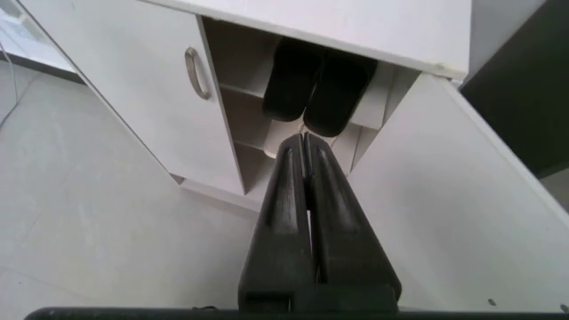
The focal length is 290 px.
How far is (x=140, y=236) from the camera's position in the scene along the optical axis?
1014 mm

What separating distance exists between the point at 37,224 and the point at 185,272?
0.57 meters

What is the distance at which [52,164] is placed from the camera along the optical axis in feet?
3.70

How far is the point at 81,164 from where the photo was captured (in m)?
1.12

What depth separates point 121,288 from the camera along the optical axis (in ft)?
3.12

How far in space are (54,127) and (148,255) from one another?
69.3 centimetres

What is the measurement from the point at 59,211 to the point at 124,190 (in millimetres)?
236

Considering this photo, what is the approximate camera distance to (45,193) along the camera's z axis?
1081mm

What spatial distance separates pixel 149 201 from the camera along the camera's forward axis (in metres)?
1.06

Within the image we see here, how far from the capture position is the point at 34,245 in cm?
100.6

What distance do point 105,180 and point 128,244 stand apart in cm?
27.2

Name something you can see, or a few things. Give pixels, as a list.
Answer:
- black slippers (316,89)
- open door (444,204)

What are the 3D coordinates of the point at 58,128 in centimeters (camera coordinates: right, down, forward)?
(-91.8, -12.8, 118.7)

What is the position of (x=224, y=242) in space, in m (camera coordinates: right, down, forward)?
(-0.199, 0.286, 1.005)

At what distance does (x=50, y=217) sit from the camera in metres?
1.04
